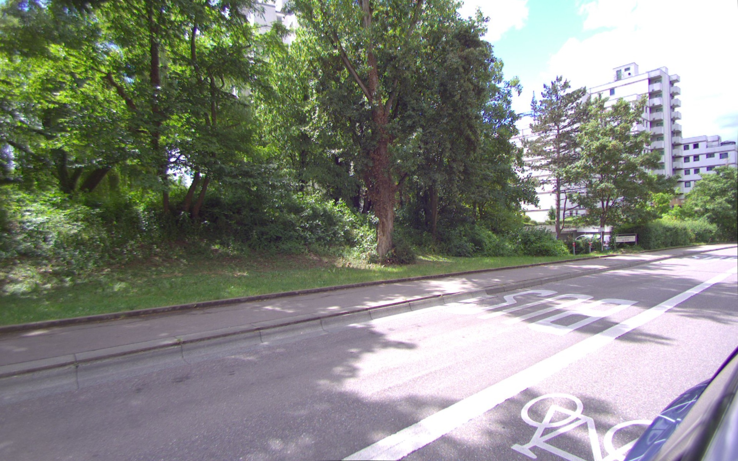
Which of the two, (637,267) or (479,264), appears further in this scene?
(637,267)

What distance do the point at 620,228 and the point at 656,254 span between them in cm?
748

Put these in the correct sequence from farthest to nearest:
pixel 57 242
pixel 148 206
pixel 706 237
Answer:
pixel 706 237 → pixel 148 206 → pixel 57 242

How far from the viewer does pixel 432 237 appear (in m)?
19.5

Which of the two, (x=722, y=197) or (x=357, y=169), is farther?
(x=722, y=197)

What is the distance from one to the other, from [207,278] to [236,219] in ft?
17.2

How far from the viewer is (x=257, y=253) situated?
41.6 ft

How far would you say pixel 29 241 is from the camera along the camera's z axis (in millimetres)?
9824

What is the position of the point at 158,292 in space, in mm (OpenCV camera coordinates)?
(-4020, 1257, 7474)

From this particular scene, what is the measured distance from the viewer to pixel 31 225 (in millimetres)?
10220

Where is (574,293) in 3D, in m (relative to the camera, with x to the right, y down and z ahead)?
(4.85, 1.50, 8.77)

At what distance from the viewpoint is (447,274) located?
10.9 meters

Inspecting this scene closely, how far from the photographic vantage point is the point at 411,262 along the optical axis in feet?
43.8

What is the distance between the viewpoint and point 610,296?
8.35 meters

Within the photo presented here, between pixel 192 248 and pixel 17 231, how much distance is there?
4.40 metres

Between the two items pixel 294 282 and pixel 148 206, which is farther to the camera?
pixel 148 206

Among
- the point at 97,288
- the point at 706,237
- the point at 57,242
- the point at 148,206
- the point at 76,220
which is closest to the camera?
the point at 97,288

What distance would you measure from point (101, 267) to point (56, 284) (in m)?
1.23

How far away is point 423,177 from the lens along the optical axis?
536 inches

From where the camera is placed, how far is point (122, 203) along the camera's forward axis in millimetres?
13459

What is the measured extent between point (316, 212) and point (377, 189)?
3234 millimetres

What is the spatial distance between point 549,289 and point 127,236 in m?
11.8

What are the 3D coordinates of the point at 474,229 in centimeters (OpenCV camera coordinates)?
(640, 21, 2220)
